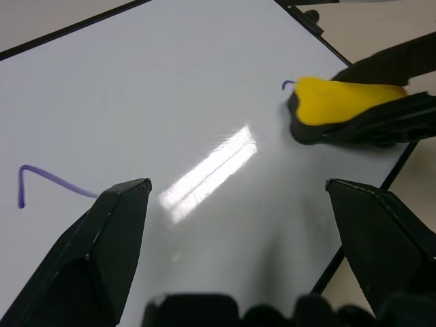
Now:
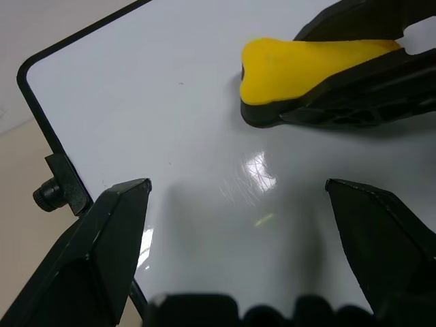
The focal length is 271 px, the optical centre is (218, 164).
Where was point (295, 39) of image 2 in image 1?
moved
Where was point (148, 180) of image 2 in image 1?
on the gripper
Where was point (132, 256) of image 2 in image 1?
on the gripper
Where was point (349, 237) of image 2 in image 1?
on the gripper
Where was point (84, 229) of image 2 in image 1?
on the gripper
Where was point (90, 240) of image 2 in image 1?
on the gripper
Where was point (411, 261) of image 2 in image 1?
on the gripper
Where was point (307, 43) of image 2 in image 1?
moved
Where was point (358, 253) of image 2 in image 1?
on the gripper
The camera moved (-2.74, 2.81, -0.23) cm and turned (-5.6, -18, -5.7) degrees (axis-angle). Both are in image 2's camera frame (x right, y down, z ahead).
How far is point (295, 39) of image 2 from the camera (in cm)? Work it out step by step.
Same point in image 1: it moved, so can't triangulate
Depth by eye ~ 12.3 cm
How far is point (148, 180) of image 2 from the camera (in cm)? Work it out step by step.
Same point in image 1: it moves with the camera, so can't triangulate
Depth by eye ~ 10.0 cm
